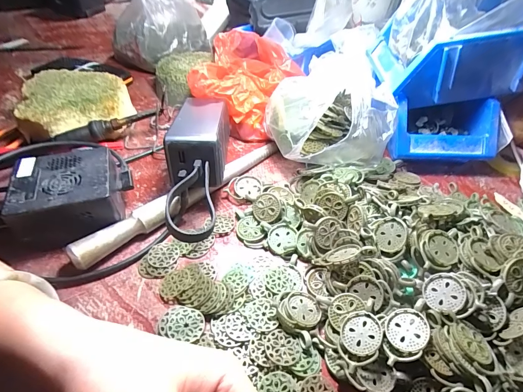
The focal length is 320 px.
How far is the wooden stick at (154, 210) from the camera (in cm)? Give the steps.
Edge pixels: (70, 261), (276, 150)
Real size ≈ 23.7 cm
Size in the image = √((276 − 70)² + (261 − 150)²) = 234 px
Depth = focal length × real size / size in the image = 320 × 23.7 / 234 = 32.4 cm
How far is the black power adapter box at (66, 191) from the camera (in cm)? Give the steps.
Edge pixels: (8, 188), (132, 188)
Real size ≈ 11.3 cm
Size in the image = 132 − 8 = 124 px
Depth = focal length × real size / size in the image = 320 × 11.3 / 124 = 29.2 cm
